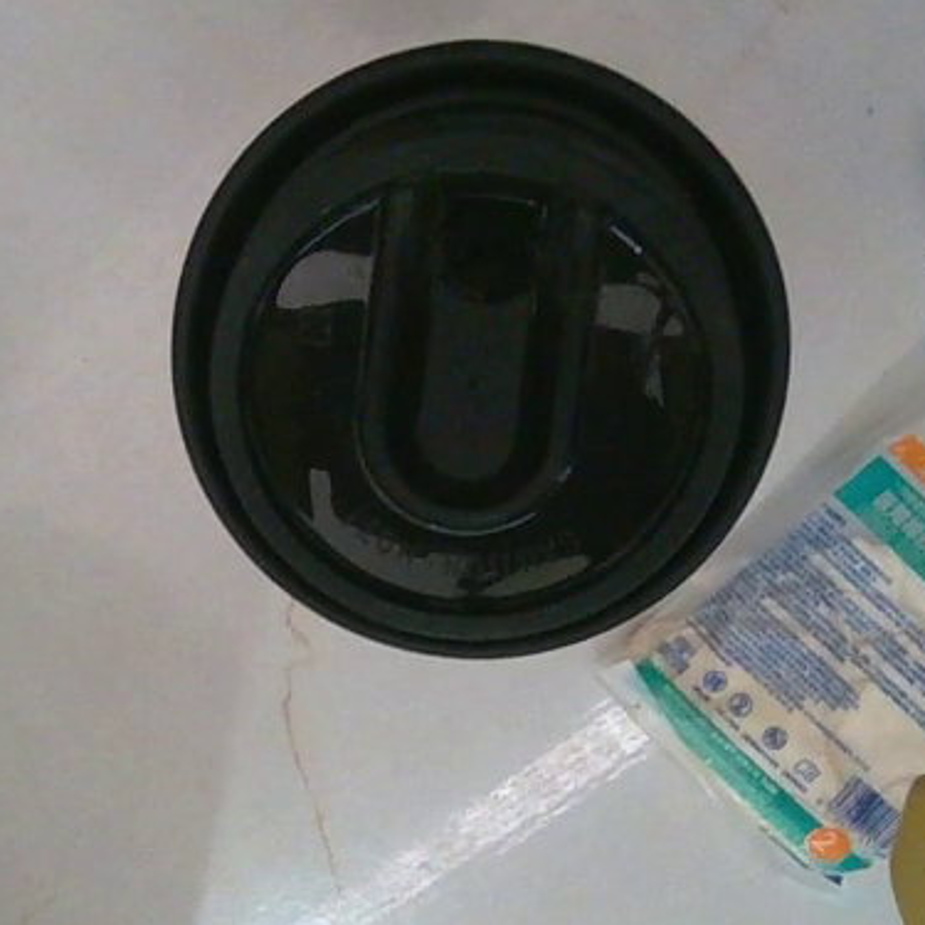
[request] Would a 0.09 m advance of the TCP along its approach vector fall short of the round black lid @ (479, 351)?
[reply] Nope.
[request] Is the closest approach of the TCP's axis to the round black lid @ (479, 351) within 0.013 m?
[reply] Nope.
